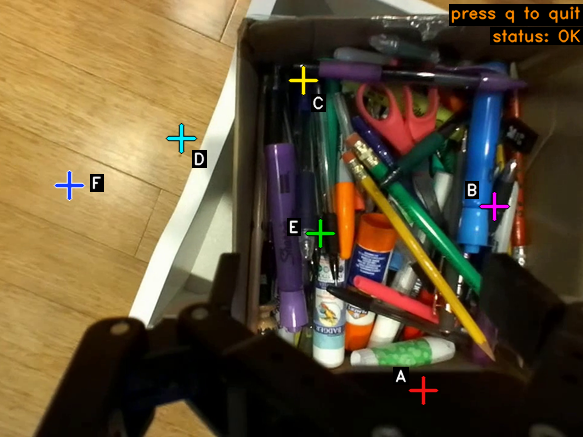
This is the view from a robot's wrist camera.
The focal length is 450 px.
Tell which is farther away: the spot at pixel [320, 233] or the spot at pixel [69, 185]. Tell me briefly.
The spot at pixel [69, 185], I'd say.

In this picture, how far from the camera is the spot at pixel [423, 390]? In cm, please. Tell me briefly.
Around 9.0 centimeters.

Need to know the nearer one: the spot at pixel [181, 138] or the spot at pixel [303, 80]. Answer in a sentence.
It's the spot at pixel [303, 80].

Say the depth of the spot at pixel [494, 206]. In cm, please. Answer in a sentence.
It's roughly 29.0 centimeters from the lens.

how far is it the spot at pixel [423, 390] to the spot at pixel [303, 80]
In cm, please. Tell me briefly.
roughly 23.1 centimeters

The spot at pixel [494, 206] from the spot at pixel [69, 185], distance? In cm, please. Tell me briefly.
Estimated: 72.4 centimeters.

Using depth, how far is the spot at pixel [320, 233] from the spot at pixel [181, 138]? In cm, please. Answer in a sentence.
It comes to 56.2 centimeters.

